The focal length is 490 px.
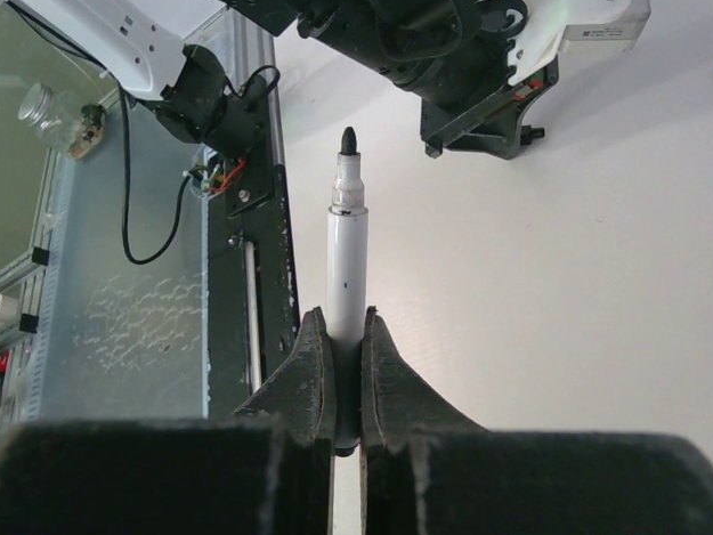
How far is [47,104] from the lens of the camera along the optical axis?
795 millimetres

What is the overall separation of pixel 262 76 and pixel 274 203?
0.655ft

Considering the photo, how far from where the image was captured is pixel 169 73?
477mm

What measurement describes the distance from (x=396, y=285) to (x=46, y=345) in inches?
23.27

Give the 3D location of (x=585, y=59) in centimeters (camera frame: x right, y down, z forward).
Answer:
(19.1, -17.3, 40.7)

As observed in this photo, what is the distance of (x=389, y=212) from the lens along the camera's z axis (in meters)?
0.466

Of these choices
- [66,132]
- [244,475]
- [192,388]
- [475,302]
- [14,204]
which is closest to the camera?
[244,475]

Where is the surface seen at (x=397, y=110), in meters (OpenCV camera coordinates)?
(0.042, -0.161, 0.505)

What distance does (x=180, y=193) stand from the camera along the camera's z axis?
0.650 m

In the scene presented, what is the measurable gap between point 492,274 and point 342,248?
305 millimetres

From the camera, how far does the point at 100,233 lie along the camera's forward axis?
0.752 metres

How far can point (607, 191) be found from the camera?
36.2 cm

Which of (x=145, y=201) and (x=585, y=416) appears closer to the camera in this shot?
(x=585, y=416)

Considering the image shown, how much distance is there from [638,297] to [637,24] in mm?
170

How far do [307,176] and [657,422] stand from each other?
15.58 inches

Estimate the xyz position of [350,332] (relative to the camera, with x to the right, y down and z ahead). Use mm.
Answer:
(-1, 15, 115)

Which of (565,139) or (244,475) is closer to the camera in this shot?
(244,475)

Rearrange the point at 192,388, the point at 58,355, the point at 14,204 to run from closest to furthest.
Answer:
1. the point at 192,388
2. the point at 58,355
3. the point at 14,204

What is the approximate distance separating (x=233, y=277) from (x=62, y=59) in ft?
2.224

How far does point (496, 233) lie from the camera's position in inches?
15.74

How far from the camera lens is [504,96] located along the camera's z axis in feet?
0.965

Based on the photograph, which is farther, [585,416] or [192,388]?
[192,388]

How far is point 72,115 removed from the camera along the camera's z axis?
83.8 cm
